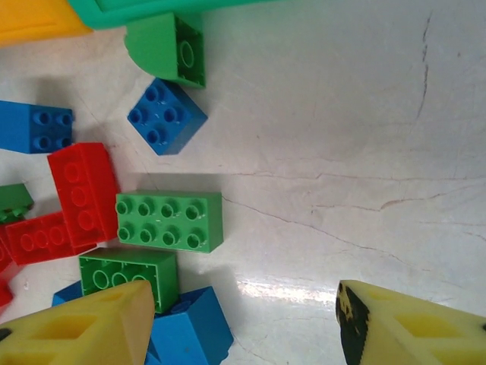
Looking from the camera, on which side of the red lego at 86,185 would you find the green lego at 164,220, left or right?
right
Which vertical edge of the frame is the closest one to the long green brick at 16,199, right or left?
left
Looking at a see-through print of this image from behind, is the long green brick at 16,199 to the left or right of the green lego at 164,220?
right
